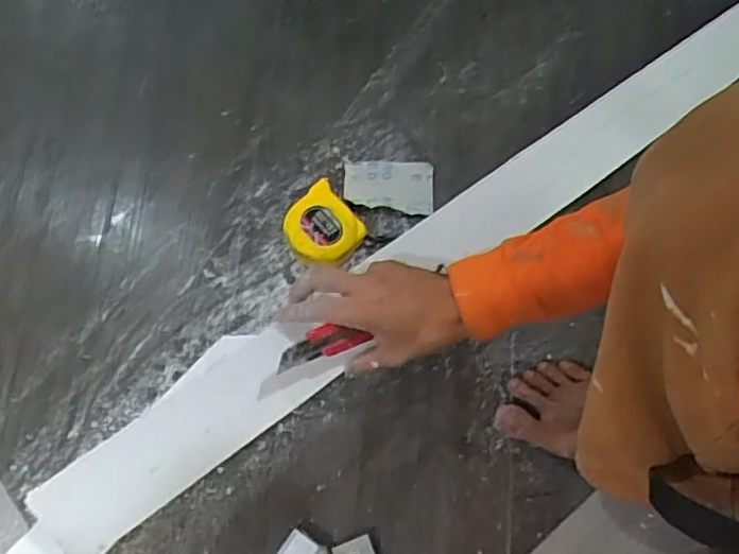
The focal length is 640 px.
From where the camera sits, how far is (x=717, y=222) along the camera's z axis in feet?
0.87

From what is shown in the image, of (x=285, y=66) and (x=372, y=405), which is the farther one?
(x=285, y=66)

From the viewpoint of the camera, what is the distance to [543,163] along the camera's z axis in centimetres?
65.0

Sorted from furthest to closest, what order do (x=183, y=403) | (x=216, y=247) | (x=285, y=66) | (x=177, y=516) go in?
(x=285, y=66) > (x=216, y=247) > (x=177, y=516) > (x=183, y=403)

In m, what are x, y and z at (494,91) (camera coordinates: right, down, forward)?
(0.155, -0.230, 0.802)

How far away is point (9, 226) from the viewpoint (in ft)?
2.69

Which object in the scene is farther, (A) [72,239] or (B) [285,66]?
(B) [285,66]

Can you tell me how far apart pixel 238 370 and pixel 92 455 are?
132 millimetres

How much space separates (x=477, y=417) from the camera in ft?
2.19

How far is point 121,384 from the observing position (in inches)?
27.11

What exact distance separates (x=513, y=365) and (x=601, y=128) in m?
0.26

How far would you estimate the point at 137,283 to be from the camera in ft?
2.40

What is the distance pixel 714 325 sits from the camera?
0.28 metres

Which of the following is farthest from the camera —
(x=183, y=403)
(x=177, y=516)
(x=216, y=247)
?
(x=216, y=247)

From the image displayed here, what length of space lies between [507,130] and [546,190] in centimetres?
15.6

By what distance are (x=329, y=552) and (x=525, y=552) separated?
19.1 centimetres

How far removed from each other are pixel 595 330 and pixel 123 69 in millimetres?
812

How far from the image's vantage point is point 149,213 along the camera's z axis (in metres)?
0.76

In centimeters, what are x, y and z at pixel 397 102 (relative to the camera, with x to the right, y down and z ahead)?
(3.4, -20.9, 77.2)

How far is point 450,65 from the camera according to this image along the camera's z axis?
0.79 metres

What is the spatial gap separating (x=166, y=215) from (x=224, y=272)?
10.2cm

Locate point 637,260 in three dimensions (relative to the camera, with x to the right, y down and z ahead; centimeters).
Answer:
(13.1, -0.8, 31.5)

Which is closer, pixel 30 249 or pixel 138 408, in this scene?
pixel 138 408
